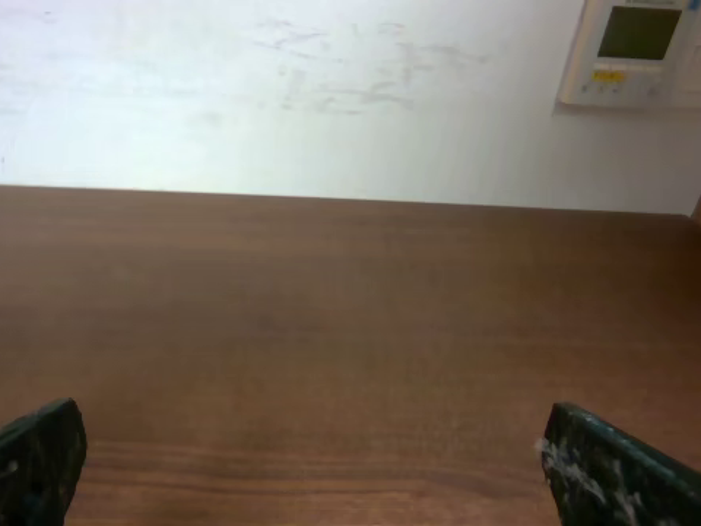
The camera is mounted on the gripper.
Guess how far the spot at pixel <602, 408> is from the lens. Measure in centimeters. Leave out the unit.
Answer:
34.6
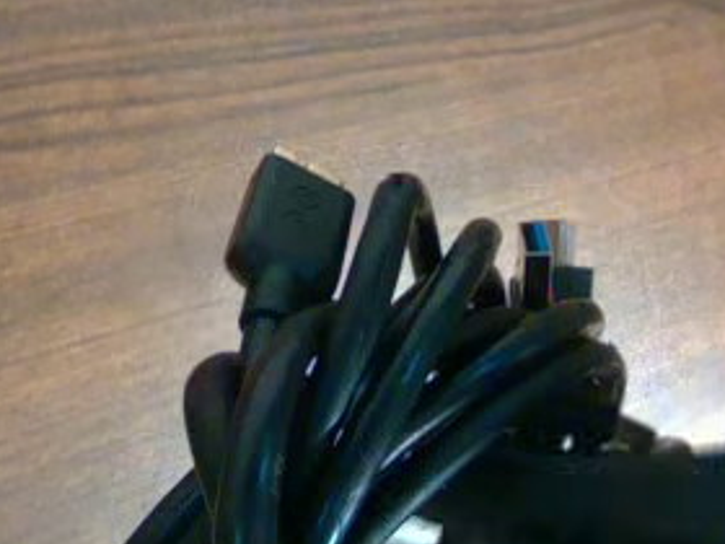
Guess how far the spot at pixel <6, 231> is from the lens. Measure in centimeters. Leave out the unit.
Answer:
28.0
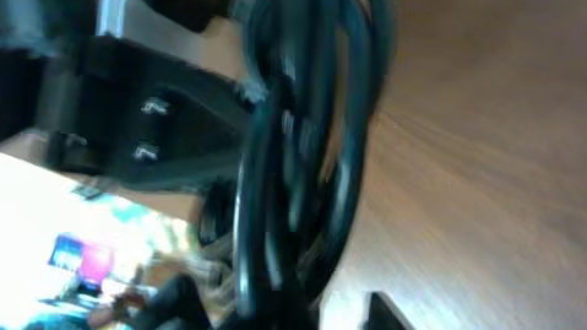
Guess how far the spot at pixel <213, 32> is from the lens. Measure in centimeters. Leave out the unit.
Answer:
22.8
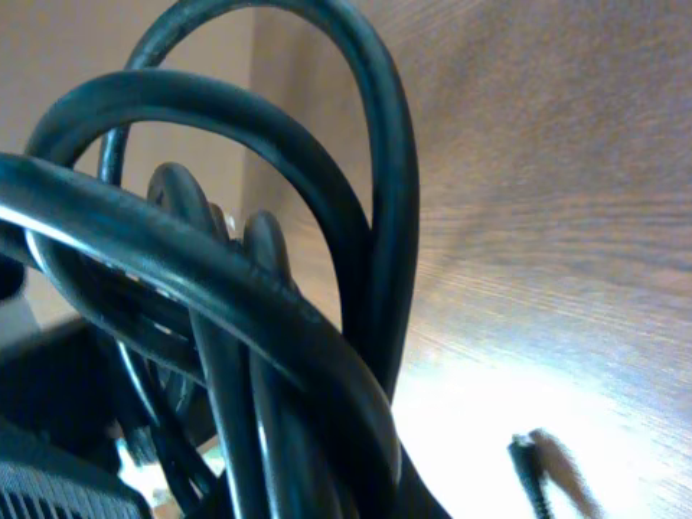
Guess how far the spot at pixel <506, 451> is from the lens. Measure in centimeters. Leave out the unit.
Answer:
27.4
